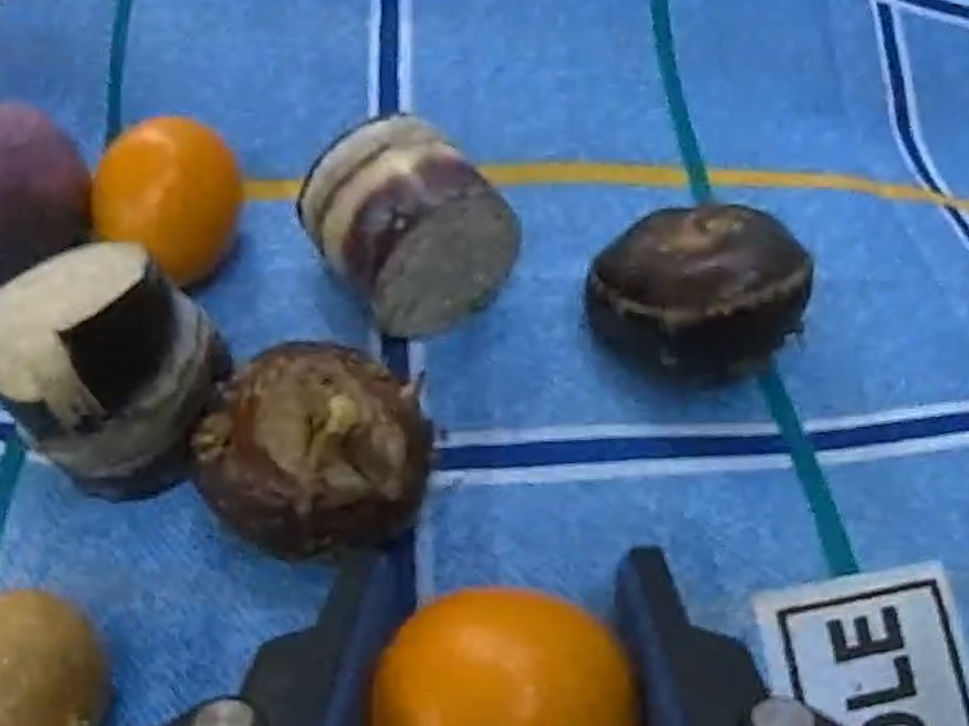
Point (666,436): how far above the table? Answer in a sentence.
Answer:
It's 0.0 cm up.
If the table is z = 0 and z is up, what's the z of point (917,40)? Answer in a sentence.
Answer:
It's 2.6 cm up.
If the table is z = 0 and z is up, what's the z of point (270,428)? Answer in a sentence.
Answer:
Its height is 1.9 cm.
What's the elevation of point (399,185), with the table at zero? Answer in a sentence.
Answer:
It's 3.0 cm up.
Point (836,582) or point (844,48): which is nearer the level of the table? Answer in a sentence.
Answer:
Point (836,582) is lower.
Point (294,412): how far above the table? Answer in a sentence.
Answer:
Its height is 1.9 cm.
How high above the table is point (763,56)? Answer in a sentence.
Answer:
It's 1.8 cm up.
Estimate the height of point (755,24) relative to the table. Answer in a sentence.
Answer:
Its height is 2.4 cm.
